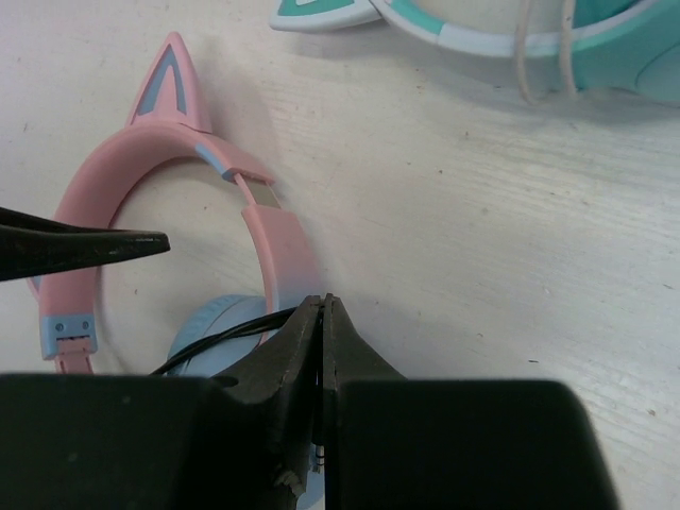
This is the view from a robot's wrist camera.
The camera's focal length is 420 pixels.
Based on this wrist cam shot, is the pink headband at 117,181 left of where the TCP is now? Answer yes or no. yes
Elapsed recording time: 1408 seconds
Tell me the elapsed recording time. 1408 seconds
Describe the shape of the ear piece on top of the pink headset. It is a pointed triangle, like a cat's ear.
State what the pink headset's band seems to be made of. It seems to be made of plastic.
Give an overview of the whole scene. A pink and blue headset with a cat ear lies on a pale, speckled surface, partly hidden by dark gripper parts. Part of a teal and white item, with a pale cord across it, is visible at the top right.
